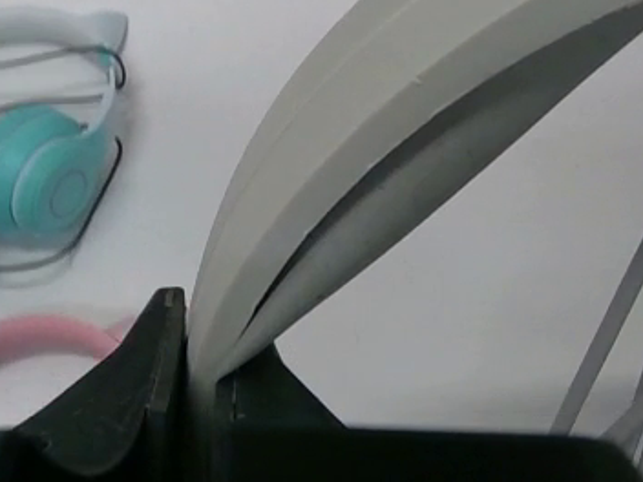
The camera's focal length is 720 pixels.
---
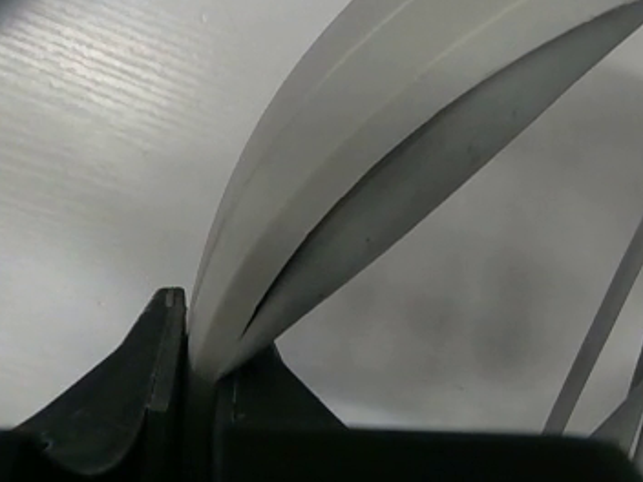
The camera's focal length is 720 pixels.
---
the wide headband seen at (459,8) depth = 0.081 metres
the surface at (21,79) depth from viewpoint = 0.217 metres
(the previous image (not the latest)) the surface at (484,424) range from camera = 0.438 metres
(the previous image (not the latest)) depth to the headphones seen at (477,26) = 0.082 metres
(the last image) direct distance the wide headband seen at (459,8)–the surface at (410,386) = 0.193 metres
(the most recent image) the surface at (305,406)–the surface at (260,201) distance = 0.026 metres
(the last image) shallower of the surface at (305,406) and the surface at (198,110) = The surface at (305,406)
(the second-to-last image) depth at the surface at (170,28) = 0.548 metres
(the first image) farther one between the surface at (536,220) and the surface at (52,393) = The surface at (536,220)
